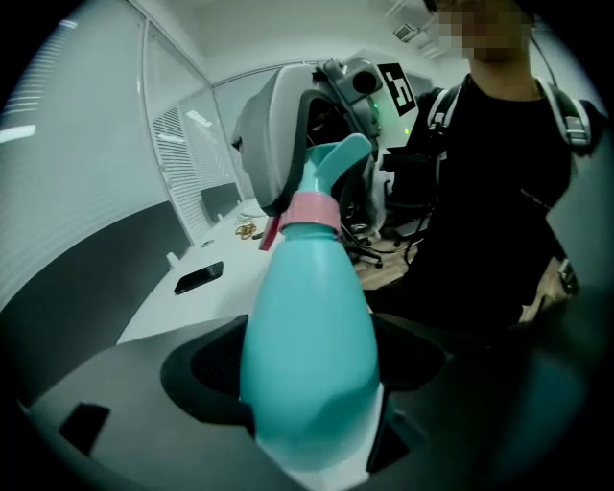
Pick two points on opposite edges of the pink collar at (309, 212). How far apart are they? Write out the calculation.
Actual span ≈ 2.6 cm
Opposite edges: (287, 210), (338, 215)
Apparent span = √((338 - 287)² + (215 - 210)²) = 51 px
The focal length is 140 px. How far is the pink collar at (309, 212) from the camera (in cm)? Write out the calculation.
Distance from the camera = focal length × actual span / apparent span = 140 × 2.6 / 51 = 7.1 cm
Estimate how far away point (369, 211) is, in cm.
100.2
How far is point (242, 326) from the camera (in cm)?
6.6
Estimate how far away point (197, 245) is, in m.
0.61
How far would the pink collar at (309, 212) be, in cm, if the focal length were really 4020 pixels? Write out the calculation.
Distance from the camera = focal length × actual span / apparent span = 4020 × 2.6 / 51 = 204.9 cm
